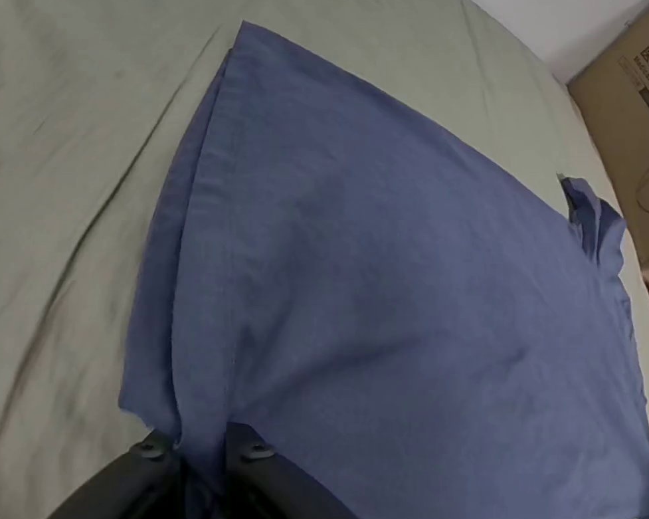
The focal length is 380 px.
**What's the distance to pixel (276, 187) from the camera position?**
Approximately 207mm.

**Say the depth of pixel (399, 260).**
Approximately 240mm.

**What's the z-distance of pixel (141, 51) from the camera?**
Approximately 228mm.

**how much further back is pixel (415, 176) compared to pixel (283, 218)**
Approximately 76mm.

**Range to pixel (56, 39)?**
Approximately 196mm.

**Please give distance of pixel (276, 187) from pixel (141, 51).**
Approximately 155mm.

